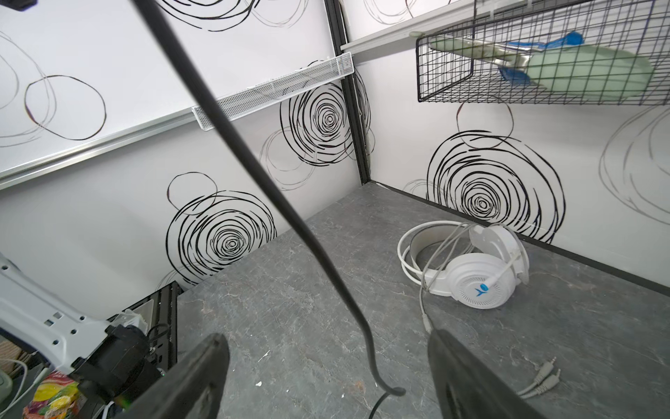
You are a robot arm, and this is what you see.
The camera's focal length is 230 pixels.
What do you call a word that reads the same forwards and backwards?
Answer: A palindrome
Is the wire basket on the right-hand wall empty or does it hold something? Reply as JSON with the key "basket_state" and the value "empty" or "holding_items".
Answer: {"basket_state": "holding_items"}
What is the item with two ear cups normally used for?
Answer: It is normally used for listening to audio privately through the ears.
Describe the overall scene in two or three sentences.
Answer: A grey surface sits in a corner between pale walls decorated with black and grey scribbled circles. White headphones with a cable rest on the surface, and a wire basket hangs on the wall above them. A dark cable crosses the foreground, and part of a white and black mechanical device is visible at the lower left.
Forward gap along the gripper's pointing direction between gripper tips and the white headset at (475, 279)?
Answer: 21.6 centimeters
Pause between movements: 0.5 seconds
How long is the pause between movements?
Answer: 0.5 seconds
